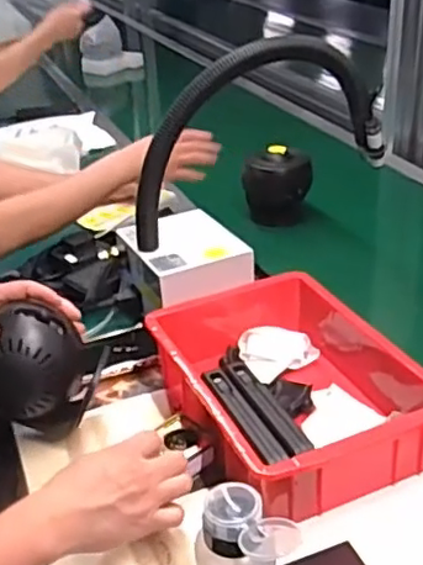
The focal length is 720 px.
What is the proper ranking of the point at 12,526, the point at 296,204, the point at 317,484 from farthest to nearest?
the point at 296,204
the point at 317,484
the point at 12,526

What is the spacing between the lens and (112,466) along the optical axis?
572mm

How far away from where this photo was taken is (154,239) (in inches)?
34.71

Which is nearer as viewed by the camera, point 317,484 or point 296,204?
point 317,484

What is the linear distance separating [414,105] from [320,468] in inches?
36.71

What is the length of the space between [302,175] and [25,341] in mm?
602

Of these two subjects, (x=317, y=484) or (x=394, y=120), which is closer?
(x=317, y=484)

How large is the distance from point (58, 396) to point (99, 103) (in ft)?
5.144

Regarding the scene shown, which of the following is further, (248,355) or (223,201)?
(223,201)

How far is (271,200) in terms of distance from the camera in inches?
46.49

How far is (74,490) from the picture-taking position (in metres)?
0.554

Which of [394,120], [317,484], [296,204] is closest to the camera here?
[317,484]

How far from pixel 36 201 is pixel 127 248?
0.187 metres

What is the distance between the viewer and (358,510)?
0.634 metres

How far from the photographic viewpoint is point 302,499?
620mm

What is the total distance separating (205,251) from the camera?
875 millimetres

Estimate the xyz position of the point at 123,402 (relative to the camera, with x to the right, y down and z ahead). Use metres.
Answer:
(-0.098, 0.135, 0.803)

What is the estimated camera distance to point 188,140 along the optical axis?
1118mm

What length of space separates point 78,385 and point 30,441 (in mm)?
89

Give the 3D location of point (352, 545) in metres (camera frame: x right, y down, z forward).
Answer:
(0.120, 0.225, 0.603)

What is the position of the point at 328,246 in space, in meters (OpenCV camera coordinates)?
(0.225, -0.069, 1.389)

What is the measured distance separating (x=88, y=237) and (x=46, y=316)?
38.9 cm

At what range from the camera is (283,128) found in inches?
56.80
